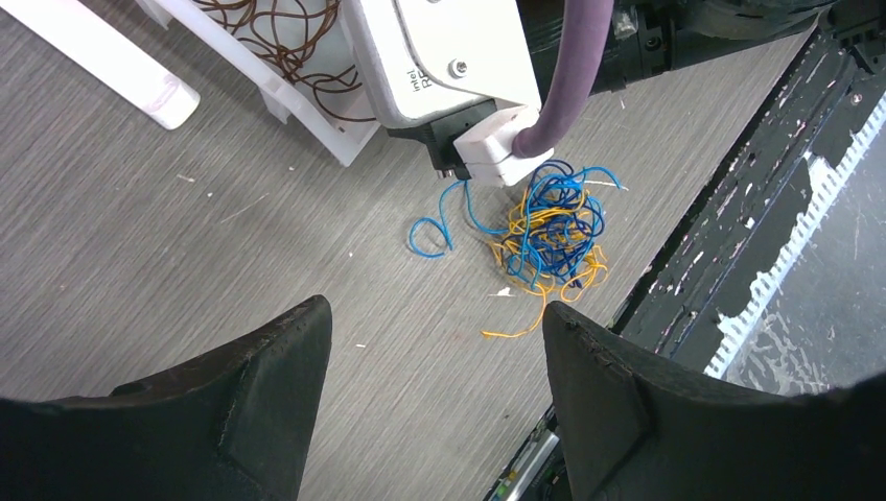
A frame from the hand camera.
Prompt: If the gripper moves 0.32 metres in the direction it points, is it still short of the white bin at 343,135, or not?
Response: no

Prompt: how much left or right till im lined up with the white bin at 343,135
In m, please. Answer in a sentence.
Response: It comes to 0.058 metres left.

